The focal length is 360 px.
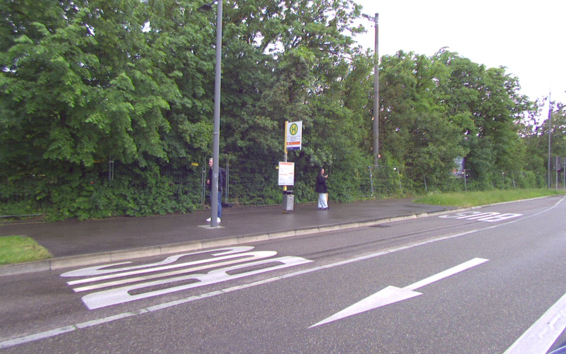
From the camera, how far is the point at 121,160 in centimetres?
1076

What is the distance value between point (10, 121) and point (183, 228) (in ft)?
16.3

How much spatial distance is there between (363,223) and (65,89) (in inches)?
377

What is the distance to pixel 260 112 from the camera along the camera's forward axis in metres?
16.6

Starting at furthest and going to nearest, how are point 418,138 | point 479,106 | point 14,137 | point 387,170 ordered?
point 479,106 > point 418,138 > point 387,170 > point 14,137

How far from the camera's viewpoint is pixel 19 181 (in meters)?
10.4

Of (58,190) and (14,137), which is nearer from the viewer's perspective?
(14,137)

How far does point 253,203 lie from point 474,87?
87.9 ft

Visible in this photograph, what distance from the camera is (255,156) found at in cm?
1934

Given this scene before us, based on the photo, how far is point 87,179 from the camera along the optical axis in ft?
36.4

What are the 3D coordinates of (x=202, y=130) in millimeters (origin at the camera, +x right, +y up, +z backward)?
(-2938, 1632, -13129)

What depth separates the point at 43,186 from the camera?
10.3m

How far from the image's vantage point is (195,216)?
12.6 meters

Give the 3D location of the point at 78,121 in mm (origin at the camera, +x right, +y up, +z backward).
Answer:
(-5458, 1430, -9465)

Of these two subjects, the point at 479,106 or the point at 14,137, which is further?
the point at 479,106

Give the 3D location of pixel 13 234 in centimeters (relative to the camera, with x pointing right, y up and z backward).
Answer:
(-610, -124, -795)

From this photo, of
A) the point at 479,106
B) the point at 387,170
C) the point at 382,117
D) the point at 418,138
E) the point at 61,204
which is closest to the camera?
the point at 61,204

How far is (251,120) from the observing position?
14882 millimetres

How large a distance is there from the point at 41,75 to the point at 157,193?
5.20m

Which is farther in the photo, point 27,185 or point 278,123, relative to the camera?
point 278,123

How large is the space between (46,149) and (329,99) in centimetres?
1317

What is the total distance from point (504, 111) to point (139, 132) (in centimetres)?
3512

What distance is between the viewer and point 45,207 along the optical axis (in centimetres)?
1068
